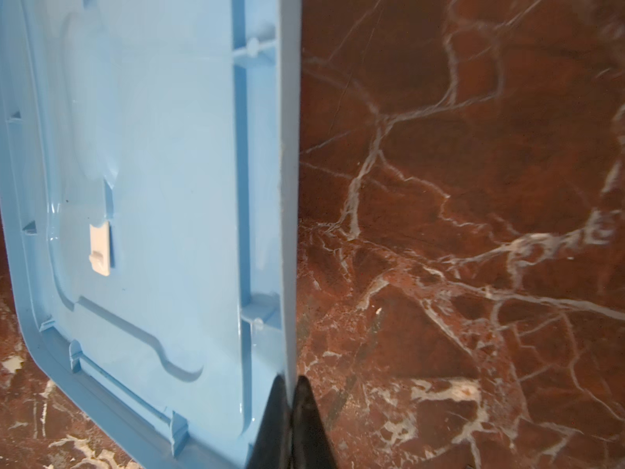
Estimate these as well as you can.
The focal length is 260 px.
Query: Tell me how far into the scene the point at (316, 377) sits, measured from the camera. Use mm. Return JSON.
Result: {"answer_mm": 213}
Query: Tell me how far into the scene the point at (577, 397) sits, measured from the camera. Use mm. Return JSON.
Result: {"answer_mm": 215}
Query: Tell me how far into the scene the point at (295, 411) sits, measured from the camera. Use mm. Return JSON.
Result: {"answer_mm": 74}
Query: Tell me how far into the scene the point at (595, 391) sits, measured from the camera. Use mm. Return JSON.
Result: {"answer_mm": 214}
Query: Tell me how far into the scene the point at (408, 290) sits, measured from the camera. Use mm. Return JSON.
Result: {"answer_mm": 206}
